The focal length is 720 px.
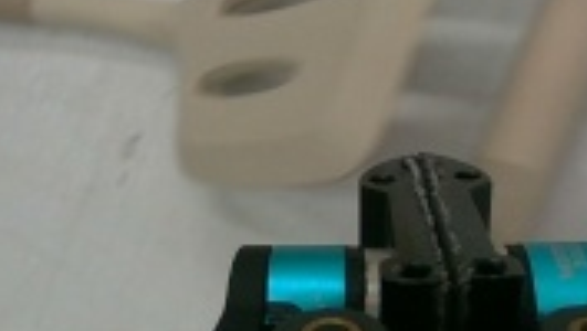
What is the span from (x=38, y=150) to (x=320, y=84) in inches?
6.38

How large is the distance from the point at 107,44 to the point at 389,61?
156 mm

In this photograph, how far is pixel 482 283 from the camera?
7.3 centimetres

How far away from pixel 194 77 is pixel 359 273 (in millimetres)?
93

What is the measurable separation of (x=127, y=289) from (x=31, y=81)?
107mm

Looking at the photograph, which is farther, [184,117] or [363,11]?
[184,117]

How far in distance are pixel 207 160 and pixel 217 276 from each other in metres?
0.040

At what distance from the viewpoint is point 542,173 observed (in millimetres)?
114

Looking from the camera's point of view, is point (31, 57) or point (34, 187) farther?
point (31, 57)

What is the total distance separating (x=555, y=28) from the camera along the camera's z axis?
11.6 cm

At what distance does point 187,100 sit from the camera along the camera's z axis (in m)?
0.164

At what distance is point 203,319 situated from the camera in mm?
173

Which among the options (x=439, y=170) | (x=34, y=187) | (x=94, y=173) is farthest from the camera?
(x=34, y=187)

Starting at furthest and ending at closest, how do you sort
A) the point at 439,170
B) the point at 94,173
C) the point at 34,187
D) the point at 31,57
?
the point at 31,57, the point at 34,187, the point at 94,173, the point at 439,170

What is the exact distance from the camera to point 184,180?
0.194m

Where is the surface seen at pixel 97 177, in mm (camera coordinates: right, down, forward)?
(-58, 4, 220)

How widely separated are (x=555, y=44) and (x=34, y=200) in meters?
0.179

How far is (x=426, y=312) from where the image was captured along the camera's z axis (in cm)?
7.5

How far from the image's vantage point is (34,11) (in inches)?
10.01

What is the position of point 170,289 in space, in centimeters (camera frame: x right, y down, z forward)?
(-3.1, 3.2, 18.4)

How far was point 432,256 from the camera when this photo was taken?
0.080 meters

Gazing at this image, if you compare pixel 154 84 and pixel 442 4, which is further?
pixel 154 84

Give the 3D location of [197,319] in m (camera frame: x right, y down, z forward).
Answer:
(-0.023, 0.037, 0.175)
